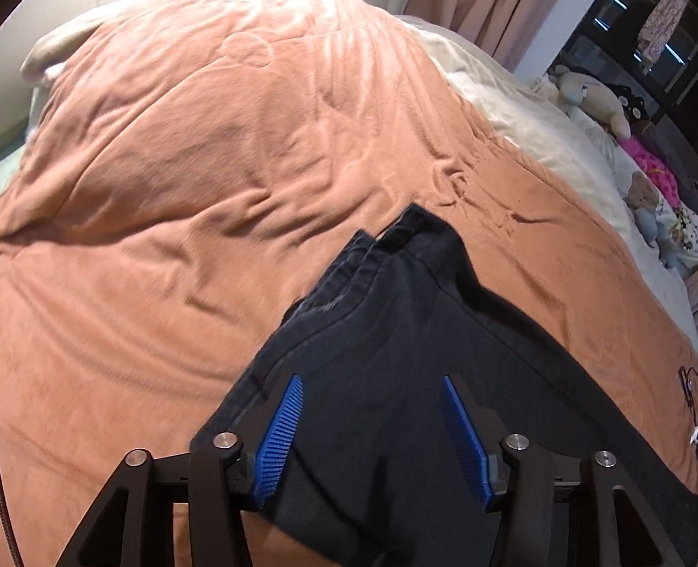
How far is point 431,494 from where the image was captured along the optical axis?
184mm

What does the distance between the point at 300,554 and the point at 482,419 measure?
0.524ft

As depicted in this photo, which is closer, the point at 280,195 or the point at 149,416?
the point at 149,416

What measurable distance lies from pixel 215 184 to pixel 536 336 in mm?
314

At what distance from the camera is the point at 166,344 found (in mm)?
194

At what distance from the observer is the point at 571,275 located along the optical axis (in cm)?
38.3

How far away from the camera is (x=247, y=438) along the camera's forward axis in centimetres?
7.6

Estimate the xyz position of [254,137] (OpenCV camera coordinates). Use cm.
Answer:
(-7.7, -11.8, 23.0)

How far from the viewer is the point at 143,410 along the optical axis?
0.165m

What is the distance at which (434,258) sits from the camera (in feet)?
0.896

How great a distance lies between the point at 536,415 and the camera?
0.240 metres

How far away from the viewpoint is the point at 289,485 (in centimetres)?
16.8

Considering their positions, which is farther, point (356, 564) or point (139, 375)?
point (139, 375)

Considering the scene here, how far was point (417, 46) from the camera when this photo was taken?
1.503 ft

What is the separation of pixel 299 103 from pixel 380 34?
27.4 centimetres

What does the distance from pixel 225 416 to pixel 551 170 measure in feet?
2.272

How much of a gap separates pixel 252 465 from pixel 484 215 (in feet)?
1.351

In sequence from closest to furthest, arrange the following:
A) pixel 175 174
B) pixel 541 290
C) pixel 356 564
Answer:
pixel 356 564
pixel 175 174
pixel 541 290

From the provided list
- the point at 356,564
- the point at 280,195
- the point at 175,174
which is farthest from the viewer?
the point at 280,195

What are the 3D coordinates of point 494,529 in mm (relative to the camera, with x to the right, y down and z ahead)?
(111, 191, 174)

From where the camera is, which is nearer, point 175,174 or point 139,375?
point 139,375

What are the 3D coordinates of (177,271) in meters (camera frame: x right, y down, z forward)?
(-0.132, -0.011, 0.220)

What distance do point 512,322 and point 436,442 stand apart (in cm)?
13.7
